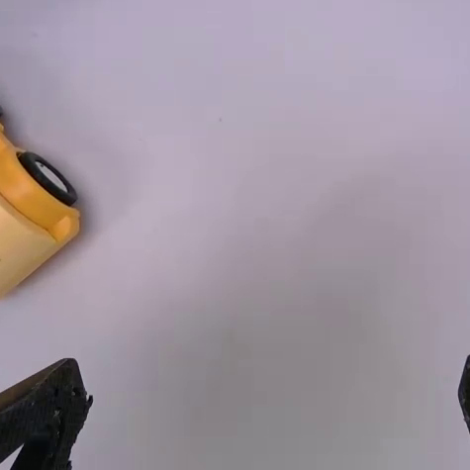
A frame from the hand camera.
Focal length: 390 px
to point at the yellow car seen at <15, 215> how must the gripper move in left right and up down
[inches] left by 3.5; up by 0.8
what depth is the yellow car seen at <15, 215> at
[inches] 5.3
